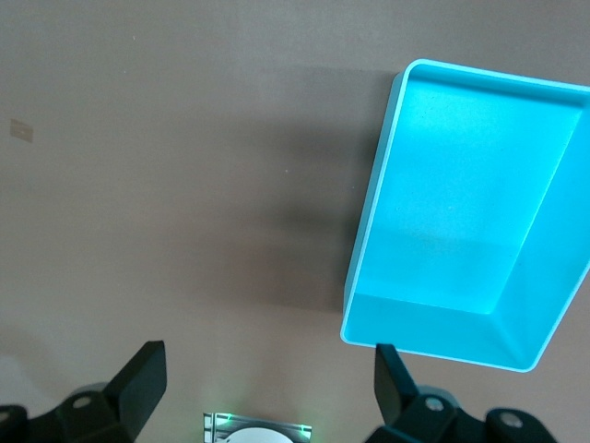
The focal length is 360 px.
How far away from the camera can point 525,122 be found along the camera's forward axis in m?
0.414

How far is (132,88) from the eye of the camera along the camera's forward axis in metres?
0.435

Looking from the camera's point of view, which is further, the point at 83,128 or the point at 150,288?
the point at 150,288

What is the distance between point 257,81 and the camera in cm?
42.1

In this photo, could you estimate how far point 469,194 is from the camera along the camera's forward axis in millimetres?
452

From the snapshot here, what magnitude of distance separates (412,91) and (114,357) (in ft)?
2.038

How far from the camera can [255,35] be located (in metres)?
0.402

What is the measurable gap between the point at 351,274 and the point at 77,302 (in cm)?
44.2

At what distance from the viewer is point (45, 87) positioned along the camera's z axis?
442mm

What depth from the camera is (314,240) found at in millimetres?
496

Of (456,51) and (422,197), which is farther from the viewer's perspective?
(422,197)

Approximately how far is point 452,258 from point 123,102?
18.70 inches

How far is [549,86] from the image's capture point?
12.98 inches

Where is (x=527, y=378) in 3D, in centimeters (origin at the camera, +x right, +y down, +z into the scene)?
(36.7, 24.8, 56.2)

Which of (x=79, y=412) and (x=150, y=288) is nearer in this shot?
(x=79, y=412)

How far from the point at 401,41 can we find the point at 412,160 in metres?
0.135

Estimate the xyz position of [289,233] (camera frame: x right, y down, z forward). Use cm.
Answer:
(-1.0, 1.4, 49.4)
